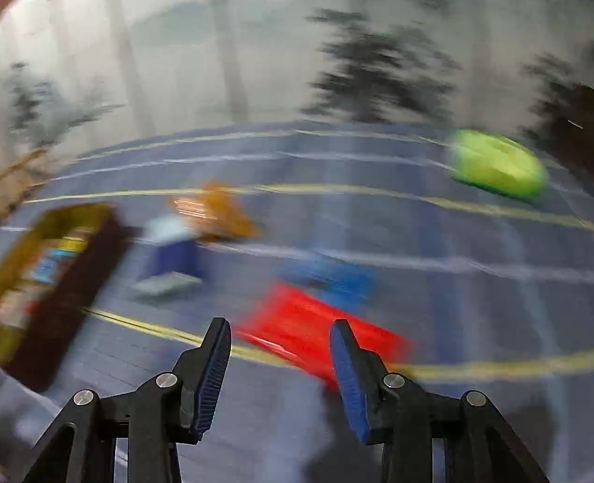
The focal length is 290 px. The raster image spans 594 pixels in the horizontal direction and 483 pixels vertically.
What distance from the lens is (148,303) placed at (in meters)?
0.234

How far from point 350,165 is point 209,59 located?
2.998ft

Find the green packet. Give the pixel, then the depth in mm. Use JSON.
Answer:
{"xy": [496, 166], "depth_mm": 311}

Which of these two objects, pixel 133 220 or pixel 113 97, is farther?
pixel 113 97

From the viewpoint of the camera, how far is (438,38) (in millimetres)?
747

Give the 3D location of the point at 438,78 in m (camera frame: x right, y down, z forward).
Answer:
(0.534, -0.606, 0.854)

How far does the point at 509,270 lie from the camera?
0.228m

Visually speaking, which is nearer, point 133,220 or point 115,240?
point 115,240

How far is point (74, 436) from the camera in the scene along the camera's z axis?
1.68 inches

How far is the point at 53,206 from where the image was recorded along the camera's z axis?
429mm

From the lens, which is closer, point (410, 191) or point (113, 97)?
point (410, 191)

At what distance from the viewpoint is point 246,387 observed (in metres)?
0.174

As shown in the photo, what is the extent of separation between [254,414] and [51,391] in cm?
19.0

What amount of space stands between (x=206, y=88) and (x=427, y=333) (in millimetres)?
1181

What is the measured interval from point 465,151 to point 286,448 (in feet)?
1.279

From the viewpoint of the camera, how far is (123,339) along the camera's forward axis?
0.670 ft

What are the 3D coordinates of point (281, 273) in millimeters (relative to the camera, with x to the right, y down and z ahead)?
(-14, 28, 253)

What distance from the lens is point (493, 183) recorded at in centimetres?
32.1

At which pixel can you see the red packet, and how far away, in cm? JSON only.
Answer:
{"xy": [310, 332], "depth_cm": 19.4}
